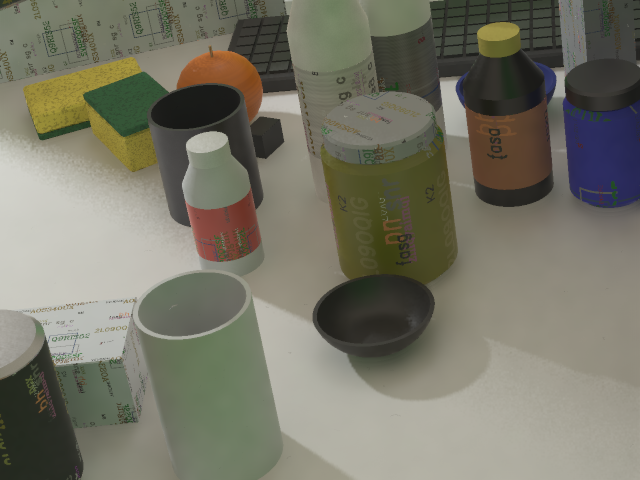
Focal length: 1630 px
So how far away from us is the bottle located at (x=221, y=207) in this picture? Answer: ~1.145 metres
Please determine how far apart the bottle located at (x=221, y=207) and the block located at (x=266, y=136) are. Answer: ~0.180 metres
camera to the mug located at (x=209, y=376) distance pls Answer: ~0.936 metres
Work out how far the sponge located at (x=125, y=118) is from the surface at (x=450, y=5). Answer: ~0.330 metres
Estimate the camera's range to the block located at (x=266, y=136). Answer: ~1.312 metres
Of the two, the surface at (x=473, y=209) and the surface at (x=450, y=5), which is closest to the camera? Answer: the surface at (x=473, y=209)
